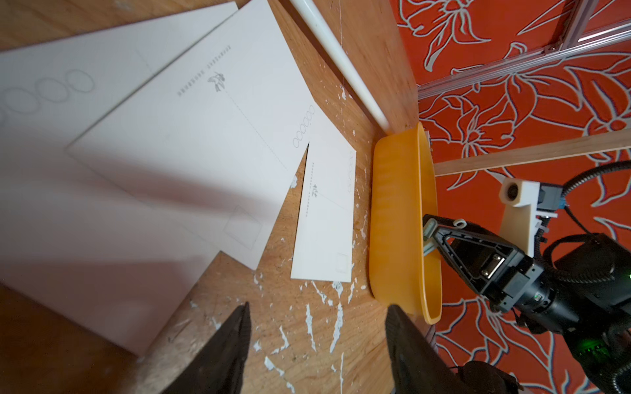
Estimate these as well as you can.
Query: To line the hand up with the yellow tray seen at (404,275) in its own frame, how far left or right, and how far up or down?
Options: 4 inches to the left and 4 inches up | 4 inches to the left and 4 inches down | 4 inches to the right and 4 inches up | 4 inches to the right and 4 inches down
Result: 4 inches to the right and 4 inches down
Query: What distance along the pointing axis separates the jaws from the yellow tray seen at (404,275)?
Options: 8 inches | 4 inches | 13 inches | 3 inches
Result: 4 inches
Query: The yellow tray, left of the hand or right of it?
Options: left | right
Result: right
